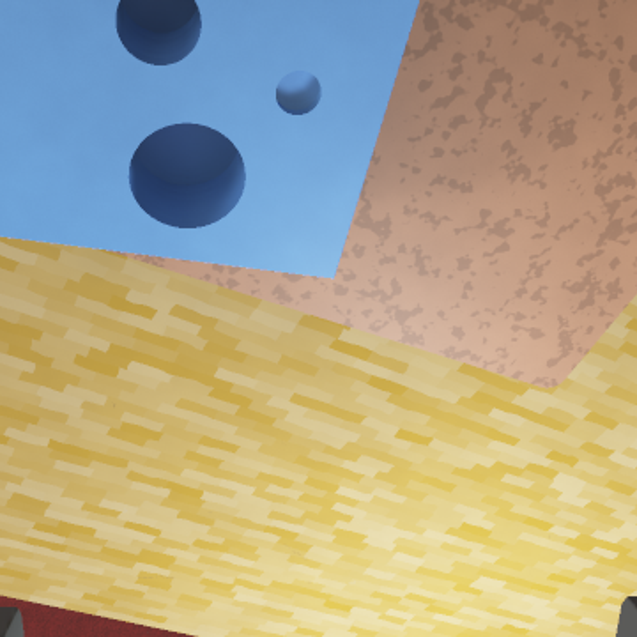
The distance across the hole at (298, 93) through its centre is 2.0 centimetres.
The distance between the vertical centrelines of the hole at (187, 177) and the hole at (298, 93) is 6.2 centimetres.
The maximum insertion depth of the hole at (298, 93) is 0.5 centimetres.
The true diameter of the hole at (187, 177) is 5.3 centimetres.
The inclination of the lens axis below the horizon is 52°.
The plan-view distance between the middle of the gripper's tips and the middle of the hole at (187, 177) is 6.7 centimetres.
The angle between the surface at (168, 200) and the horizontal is 90°.
